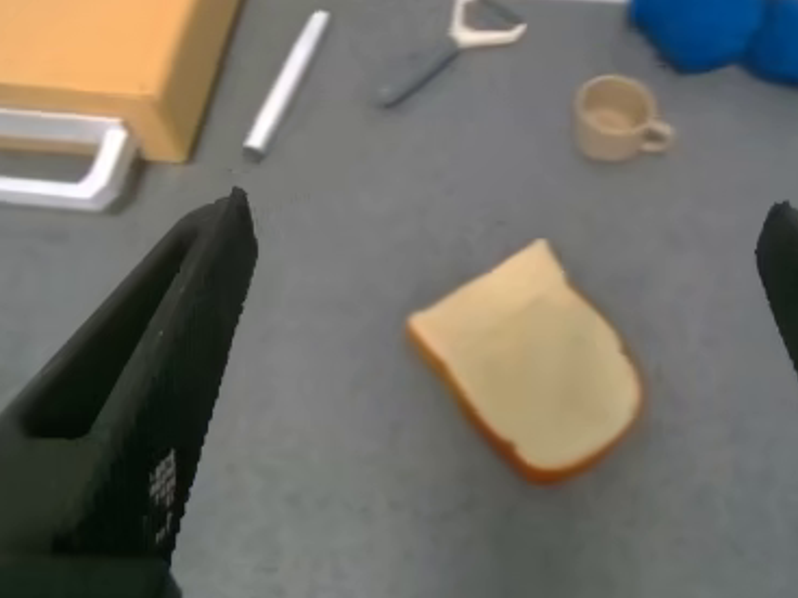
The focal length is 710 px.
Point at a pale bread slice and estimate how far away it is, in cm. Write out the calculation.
Position in the image: (530, 358)
Edges: (471, 280), (601, 453)
Size in the image = sqrt((601 - 471)^2 + (453 - 280)^2) = 216 px
Physical size: about 13.1 cm
Distance from the camera = focal length * physical size / size in the image = 710 * 13.1 / 216 = 43.1 cm
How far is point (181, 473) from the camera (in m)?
0.09
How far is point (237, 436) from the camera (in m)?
0.42
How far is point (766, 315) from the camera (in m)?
0.47
